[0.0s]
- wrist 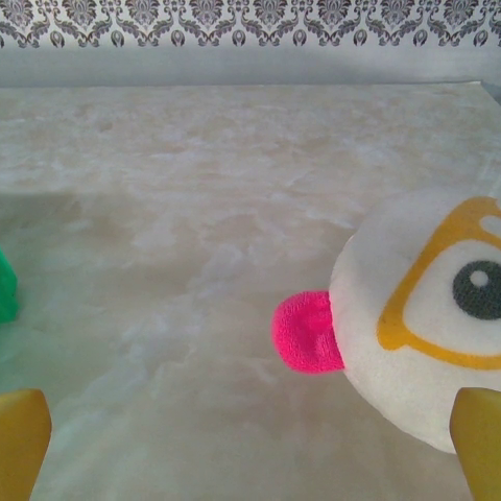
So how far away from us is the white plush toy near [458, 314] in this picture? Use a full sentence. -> The white plush toy near [458, 314] sits 13.5 cm from the camera.
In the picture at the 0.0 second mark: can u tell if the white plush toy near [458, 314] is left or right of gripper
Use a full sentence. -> Relative to the gripper, the white plush toy near [458, 314] is on the right.
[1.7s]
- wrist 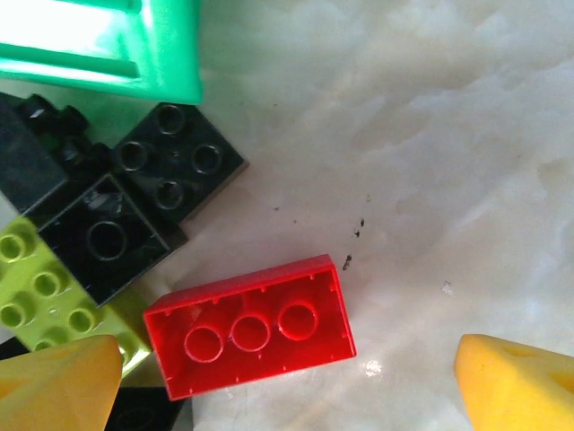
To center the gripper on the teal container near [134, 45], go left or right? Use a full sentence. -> To center on the teal container near [134, 45], the arm must translate left.
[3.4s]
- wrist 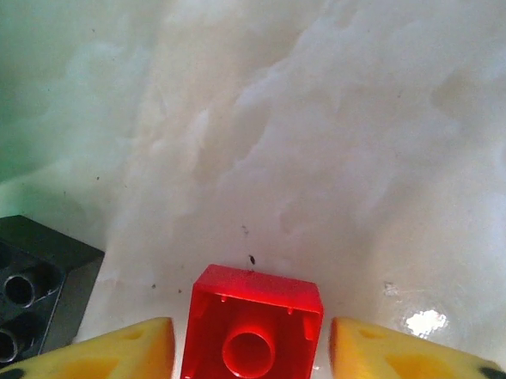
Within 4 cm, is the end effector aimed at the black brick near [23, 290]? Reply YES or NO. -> NO.
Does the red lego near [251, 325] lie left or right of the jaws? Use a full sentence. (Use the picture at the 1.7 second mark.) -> Relative to the end effector, the red lego near [251, 325] falls on the left.
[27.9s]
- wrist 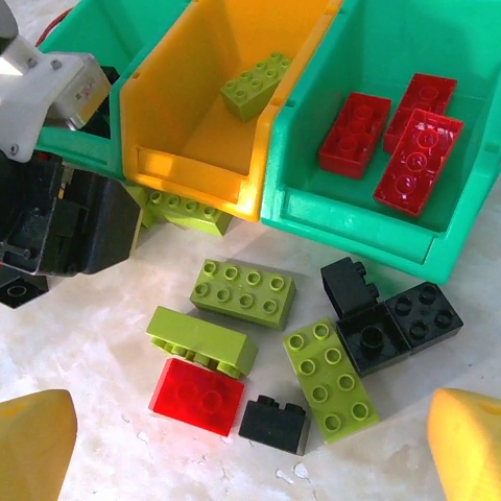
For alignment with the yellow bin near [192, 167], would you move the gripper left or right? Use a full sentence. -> Horizontally, the yellow bin near [192, 167] is offset from the gripper to the left.
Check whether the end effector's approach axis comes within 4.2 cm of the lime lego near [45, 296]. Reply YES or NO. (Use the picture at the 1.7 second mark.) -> NO.
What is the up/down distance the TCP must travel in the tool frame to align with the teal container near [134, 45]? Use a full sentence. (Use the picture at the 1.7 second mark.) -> In the gripper frame, the vertical correction needed to align with the teal container near [134, 45] is 7.3 cm up.
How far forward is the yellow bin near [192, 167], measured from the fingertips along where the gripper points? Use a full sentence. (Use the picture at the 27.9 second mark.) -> Only counting the approach direction, the yellow bin near [192, 167] is forward of the fingertip plane by 21.8 cm.
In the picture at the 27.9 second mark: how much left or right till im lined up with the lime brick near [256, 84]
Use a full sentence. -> The side-to-side move that centers the gripper on the lime brick near [256, 84] is 0.6 cm right.
